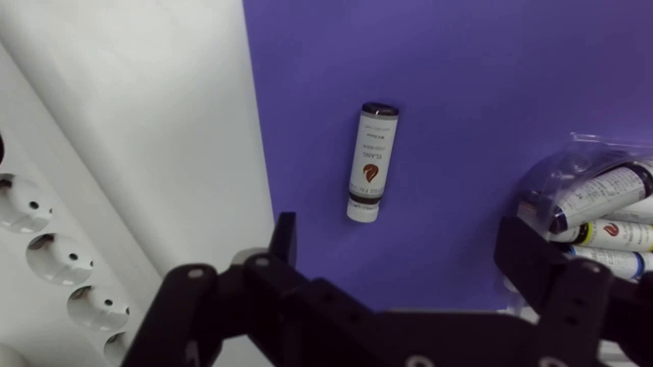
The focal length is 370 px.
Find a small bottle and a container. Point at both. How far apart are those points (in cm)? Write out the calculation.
Small bottle: pixel (373, 158), depth ≈ 24.0 cm
Container: pixel (573, 148), depth ≈ 26.8 cm
Difference across the image ≈ 14.7 cm
Depth difference = 26.8 - 24.0 = 2.8 cm
Total distance = sqrt(difference across the image^2 + depth difference^2) = sqrt(14.7^2 + 2.8^2) = 15.0 cm
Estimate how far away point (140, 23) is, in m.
0.226
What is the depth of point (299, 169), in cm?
26.4
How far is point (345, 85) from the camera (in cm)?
24.4
